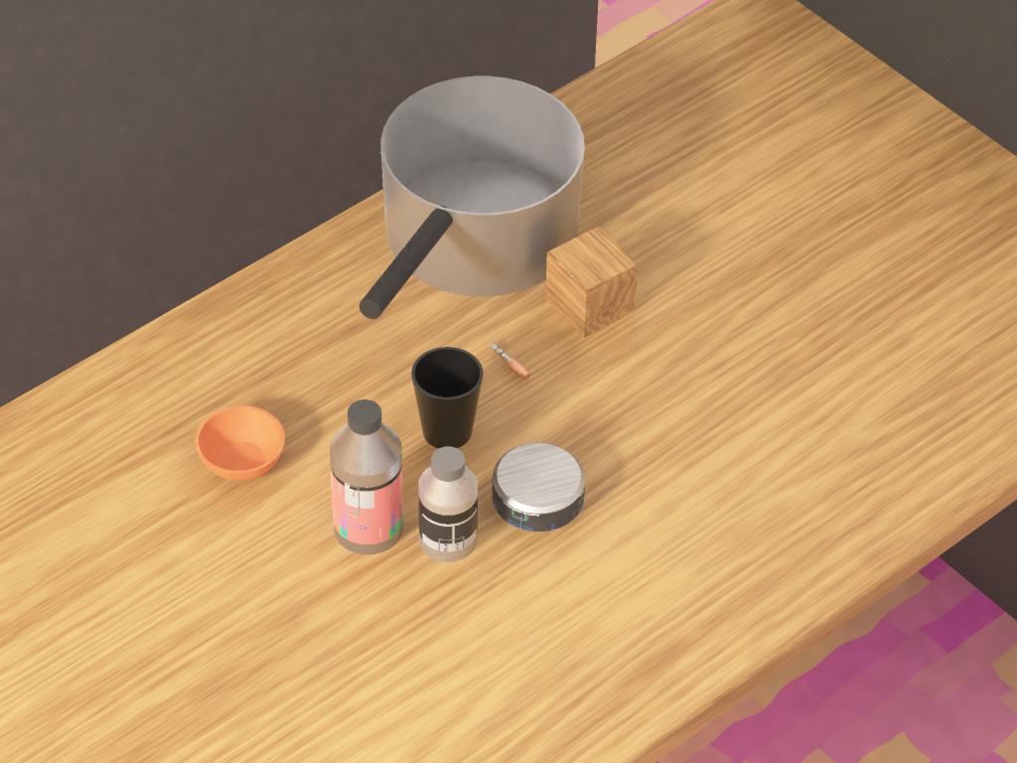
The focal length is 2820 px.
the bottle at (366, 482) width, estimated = 6 centimeters
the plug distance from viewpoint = 271 centimeters
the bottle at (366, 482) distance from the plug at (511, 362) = 28 centimeters
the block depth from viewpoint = 270 centimeters
